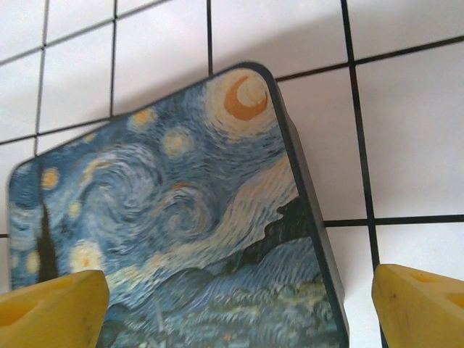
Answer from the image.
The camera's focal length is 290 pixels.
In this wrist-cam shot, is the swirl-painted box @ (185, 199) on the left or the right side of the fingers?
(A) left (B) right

(A)

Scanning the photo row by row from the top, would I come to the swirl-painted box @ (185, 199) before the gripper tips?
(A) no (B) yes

(B)

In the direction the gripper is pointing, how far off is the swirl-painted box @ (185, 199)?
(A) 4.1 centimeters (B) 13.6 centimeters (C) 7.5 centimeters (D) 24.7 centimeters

(A)

